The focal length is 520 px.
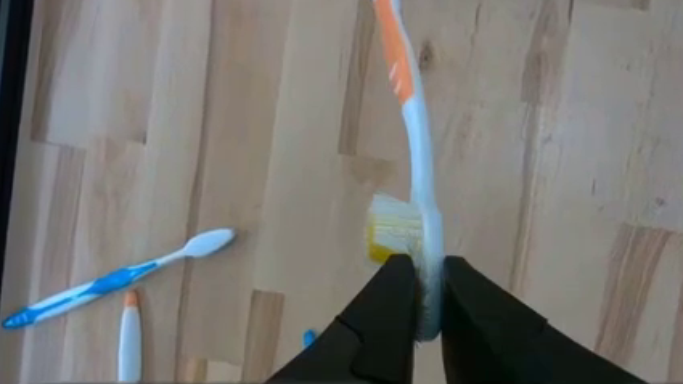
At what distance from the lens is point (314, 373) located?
0.06m

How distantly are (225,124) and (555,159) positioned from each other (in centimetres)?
21.2

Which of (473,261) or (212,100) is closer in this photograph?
(473,261)

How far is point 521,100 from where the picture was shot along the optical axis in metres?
0.31

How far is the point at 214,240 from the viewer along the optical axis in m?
0.34

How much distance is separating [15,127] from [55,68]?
5.1 cm

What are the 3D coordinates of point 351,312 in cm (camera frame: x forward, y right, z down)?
(7.9, 0.2, 1.8)

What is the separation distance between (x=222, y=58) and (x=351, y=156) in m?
0.11

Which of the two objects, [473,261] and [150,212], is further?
[150,212]

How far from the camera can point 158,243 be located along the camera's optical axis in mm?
361

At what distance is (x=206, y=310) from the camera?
0.36 metres

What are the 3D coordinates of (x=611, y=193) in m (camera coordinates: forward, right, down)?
(0.304, 0.164, 0.001)

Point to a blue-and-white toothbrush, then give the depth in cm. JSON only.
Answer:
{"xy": [116, 280], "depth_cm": 35.9}

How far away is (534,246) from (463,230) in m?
0.04

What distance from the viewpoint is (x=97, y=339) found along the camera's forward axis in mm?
373

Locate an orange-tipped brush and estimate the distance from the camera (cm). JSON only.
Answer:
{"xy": [129, 334], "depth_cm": 36.4}

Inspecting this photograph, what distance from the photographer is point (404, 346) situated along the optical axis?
69 millimetres

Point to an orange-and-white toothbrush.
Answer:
[402, 84]

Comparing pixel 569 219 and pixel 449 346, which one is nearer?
pixel 449 346

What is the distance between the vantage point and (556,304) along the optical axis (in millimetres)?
312
